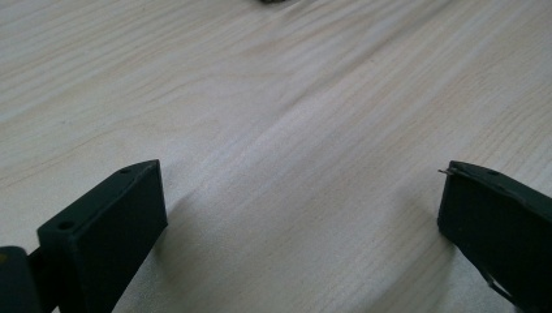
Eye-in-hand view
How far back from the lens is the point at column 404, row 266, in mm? ~93 mm.
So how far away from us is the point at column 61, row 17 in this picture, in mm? ~148 mm.
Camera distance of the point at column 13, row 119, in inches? ~4.8 in.
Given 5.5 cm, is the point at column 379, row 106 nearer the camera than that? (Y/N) N.
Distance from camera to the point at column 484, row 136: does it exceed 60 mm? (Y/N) Y.
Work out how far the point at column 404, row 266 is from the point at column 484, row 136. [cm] ~6.4 cm.
